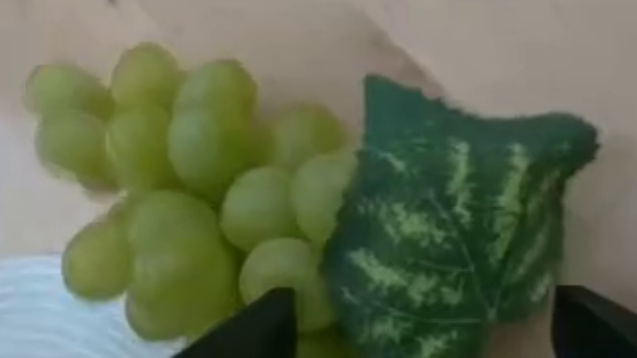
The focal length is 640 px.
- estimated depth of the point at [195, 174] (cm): 13
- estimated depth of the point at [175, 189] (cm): 14
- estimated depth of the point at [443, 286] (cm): 10
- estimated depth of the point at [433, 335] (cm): 10
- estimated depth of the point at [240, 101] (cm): 14
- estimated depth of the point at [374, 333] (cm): 10
